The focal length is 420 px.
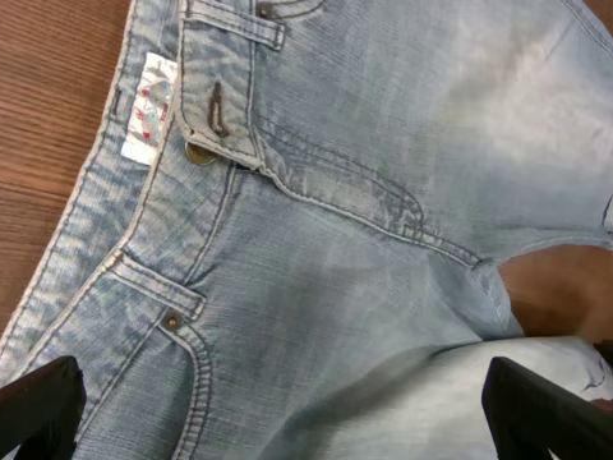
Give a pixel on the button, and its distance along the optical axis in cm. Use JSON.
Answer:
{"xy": [197, 155], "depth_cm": 20.9}

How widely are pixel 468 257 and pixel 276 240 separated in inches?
6.87

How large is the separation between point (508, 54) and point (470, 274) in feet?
0.584

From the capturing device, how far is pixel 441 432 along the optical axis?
0.312 metres

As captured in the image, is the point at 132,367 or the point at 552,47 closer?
the point at 132,367

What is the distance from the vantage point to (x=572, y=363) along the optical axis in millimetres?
386

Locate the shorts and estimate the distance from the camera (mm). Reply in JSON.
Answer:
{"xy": [363, 230], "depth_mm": 274}

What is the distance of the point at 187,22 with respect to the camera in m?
0.199

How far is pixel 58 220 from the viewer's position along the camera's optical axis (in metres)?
0.181

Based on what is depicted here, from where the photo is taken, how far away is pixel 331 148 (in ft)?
0.848

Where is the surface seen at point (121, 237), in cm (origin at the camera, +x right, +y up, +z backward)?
(-8.9, -0.3, -19.6)

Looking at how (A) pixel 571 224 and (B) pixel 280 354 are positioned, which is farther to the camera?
(A) pixel 571 224

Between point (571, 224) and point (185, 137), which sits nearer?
point (185, 137)

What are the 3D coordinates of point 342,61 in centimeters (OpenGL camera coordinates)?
(2.2, 10.1, -25.1)

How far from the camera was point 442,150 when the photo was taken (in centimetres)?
31.3

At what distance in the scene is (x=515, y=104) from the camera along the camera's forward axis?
350 mm

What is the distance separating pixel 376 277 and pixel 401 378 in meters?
0.083

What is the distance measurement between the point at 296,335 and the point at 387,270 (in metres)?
0.079

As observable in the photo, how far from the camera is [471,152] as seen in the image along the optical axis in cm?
33.0
